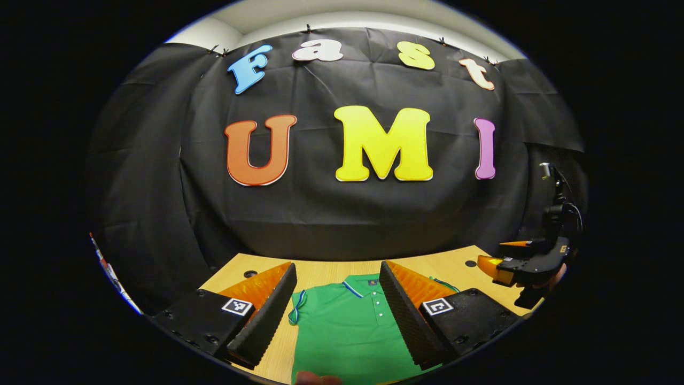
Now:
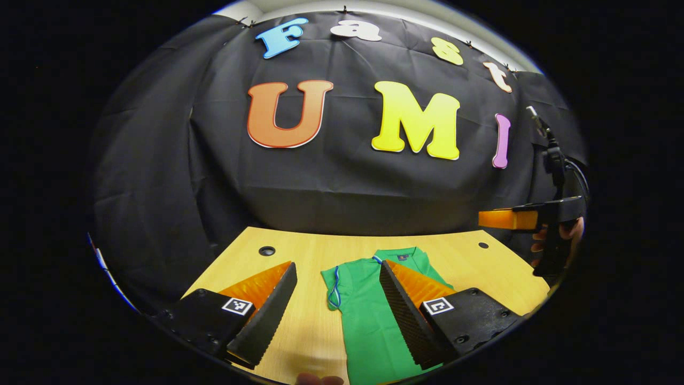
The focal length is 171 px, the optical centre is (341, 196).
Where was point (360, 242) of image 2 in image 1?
[335, 267]
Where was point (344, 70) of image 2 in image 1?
[306, 100]
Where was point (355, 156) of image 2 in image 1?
[321, 190]
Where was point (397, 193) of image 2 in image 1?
[367, 220]
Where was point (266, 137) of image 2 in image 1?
[243, 175]
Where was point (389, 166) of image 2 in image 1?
[356, 196]
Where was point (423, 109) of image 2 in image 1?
[387, 130]
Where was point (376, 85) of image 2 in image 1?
[336, 113]
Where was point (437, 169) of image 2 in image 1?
[409, 193]
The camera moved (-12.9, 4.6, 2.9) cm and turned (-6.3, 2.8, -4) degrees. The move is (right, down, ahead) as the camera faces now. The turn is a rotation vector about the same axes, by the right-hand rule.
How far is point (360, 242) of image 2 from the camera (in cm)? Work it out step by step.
Match in image 1: (335, 267)
Lens distortion: too large to triangulate
Depth ≈ 54.8 cm
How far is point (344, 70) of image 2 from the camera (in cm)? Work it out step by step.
Match in image 1: (306, 100)
Lens distortion: too large to triangulate
Depth ≈ 42.6 cm
